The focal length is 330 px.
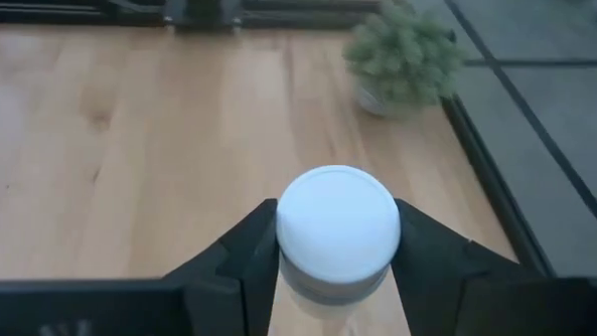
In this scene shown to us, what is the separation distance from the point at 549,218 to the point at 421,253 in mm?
1858

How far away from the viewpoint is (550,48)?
2336 mm

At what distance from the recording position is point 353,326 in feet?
1.038

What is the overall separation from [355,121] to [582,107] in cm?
230.3

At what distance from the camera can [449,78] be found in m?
0.383

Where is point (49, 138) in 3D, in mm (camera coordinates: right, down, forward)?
(-306, -37, 395)

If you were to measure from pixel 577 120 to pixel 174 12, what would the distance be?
2.350 meters

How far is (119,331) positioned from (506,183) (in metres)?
0.474

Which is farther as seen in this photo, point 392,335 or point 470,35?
point 470,35

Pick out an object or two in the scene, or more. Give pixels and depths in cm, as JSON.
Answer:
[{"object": "bushy green potted plant", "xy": [403, 56], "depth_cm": 37.6}, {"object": "small white round-capped pill bottle", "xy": [338, 229], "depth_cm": 9.5}]

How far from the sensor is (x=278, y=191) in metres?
0.391

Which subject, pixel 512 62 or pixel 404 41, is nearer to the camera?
pixel 404 41

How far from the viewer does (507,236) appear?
39.1 cm

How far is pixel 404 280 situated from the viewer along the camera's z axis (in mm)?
86

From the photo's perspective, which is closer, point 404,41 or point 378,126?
point 404,41

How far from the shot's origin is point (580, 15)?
8.753ft

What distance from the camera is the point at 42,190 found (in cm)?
35.6

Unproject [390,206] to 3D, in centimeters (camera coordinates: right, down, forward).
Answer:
(2.7, 1.2, 9.8)
